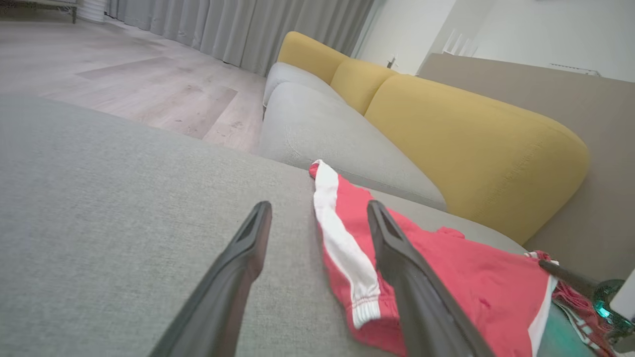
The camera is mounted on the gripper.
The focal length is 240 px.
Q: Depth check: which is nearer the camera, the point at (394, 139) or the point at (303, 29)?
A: the point at (394, 139)
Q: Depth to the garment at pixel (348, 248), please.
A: 0.21 metres
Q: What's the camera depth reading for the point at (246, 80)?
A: 2.68 metres
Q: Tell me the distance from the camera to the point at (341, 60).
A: 2.54 metres
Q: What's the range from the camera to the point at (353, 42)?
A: 3.28 metres
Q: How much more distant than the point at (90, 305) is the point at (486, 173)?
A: 0.58 metres
